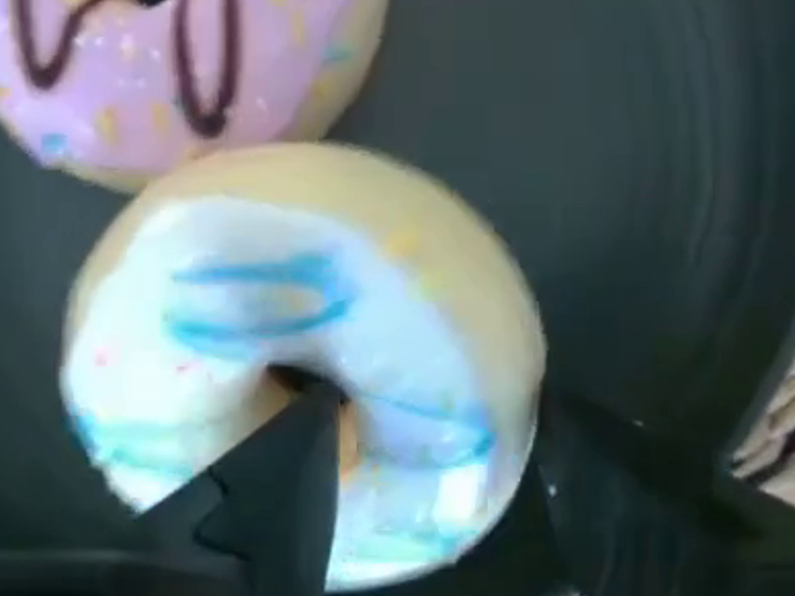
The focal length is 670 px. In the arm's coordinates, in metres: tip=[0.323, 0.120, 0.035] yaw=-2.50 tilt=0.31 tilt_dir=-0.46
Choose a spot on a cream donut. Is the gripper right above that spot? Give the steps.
Cream donut: at (296, 257)
Spot straight below the gripper: (457, 419)
Offset right in the image ≈ -0.021 m
Offset up in the image ≈ 0.027 m
Image right, in the arm's axes = (cos(yaw), sin(yaw)) = (cos(-2.50), sin(-2.50)) = (-0.801, -0.598)
Image up, in the arm's axes = (-sin(yaw), cos(yaw)) = (0.598, -0.801)
Move = offset right × image right + offset up × image up = -0.021 × (-0.801, -0.598) + 0.027 × (0.598, -0.801) = (0.033, -0.009) m
Target = tip + move = (0.323, 0.120) + (0.033, -0.009) = (0.356, 0.111) m
Distance to move = √(0.033² + (-0.009)²) = 0.034 m
Lined up (within 0.02 m)? 0.034 ≥ 0.02, so no
